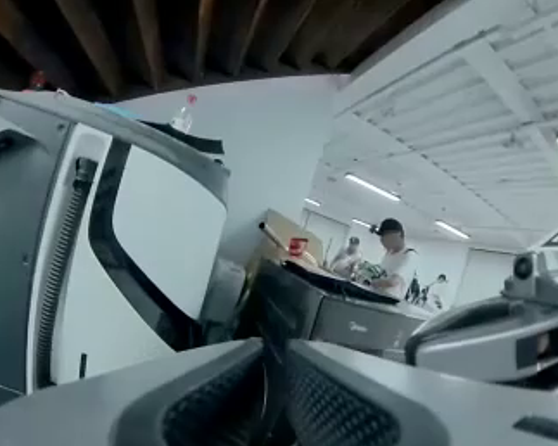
Input: Seen from the camera, which is farther off, the spot at (121, 334) or the spot at (408, 191)?
Output: spot at (408, 191)
Input: Which is farther from the spot the photo was taken from, the spot at (99, 123) or the spot at (377, 45)?
Output: spot at (377, 45)
Input: I want to know how far the spot at (377, 45) is from the spot at (439, 25). (in centimetres) Number only.
Output: 62.0
Input: The spot at (463, 261) or the spot at (439, 25): which one is farther away from the camera?
Output: spot at (463, 261)
